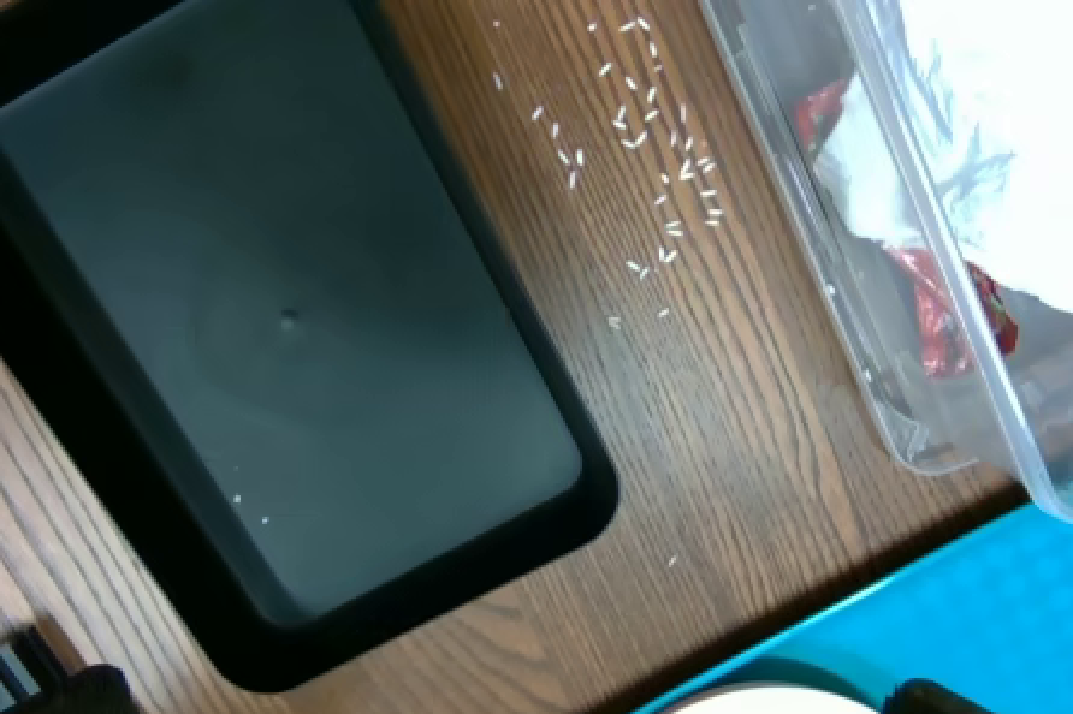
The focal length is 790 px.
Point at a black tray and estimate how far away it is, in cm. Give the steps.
Pixel: (313, 412)
Opposite edges: (39, 407), (465, 187)
Span in pixels = √((465 − 39)² + (407 − 187)²) = 479 px
Actual span ≈ 18.9 cm
Depth = focal length × actual span ÷ span in pixels = 790 × 18.9 ÷ 479 = 31.2 cm
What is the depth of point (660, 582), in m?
0.37
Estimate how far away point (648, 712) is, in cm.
37.8
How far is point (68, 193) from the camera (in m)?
0.31
